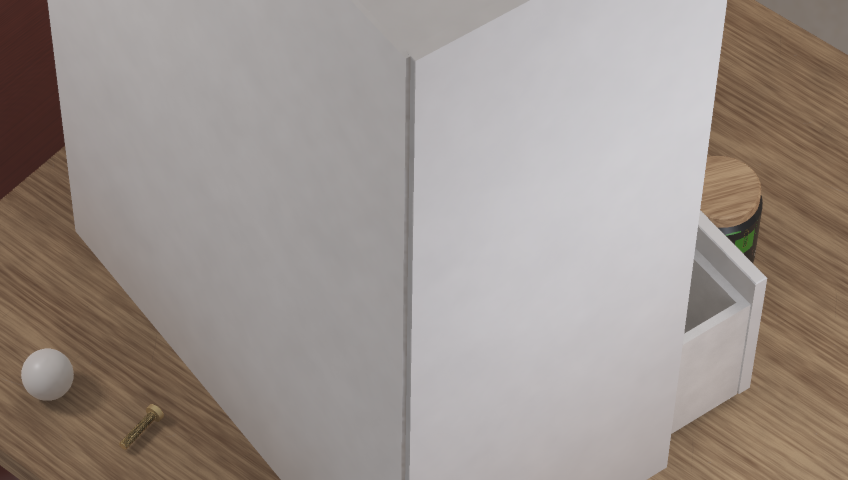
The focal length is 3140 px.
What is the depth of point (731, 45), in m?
2.842
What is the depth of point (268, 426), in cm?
250.6
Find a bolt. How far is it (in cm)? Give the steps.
Location: (142, 425)
Edge pixels: (120, 446), (158, 408)
Size in pixels = √((158 - 120)² + (446 - 408)²) = 54 px
True size ≈ 4.5 cm
Depth = focal length · true size / size in pixels = 3140 · 4.5 / 54 = 261.7 cm
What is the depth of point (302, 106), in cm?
212.0
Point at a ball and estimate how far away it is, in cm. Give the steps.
Location: (47, 374)
Edge pixels: (29, 393), (65, 356)
Size in pixels = √((65 - 29)² + (393 - 356)²) = 52 px
True size ≈ 4.2 cm
Depth = focal length · true size / size in pixels = 3140 · 4.2 / 52 = 253.6 cm
